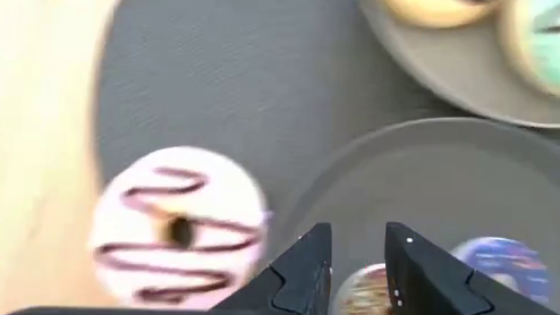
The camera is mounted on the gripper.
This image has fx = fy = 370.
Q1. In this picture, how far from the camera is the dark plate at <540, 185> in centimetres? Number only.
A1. 18

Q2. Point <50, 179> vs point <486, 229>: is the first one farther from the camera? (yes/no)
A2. yes

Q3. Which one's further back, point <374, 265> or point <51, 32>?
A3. point <51, 32>

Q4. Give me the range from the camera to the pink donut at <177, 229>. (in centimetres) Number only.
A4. 18

